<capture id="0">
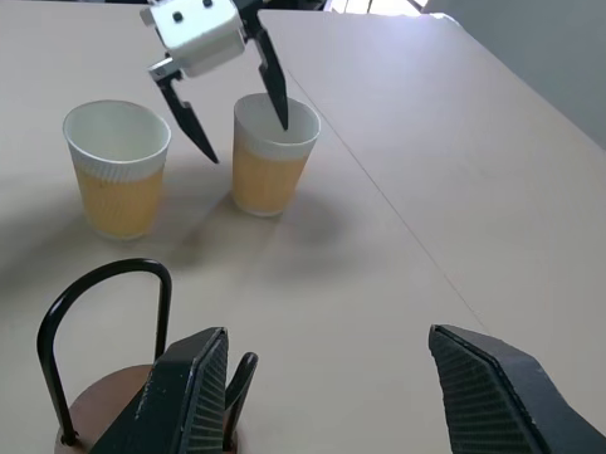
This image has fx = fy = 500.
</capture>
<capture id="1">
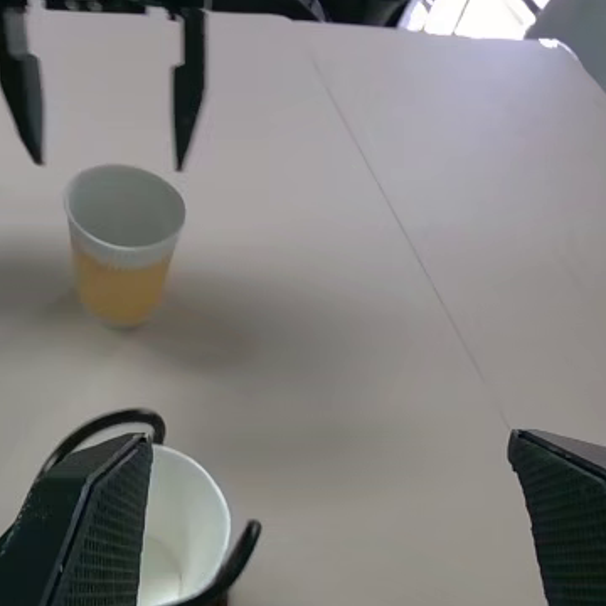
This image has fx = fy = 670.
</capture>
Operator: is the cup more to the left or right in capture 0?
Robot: Left.
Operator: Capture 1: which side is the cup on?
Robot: Left.
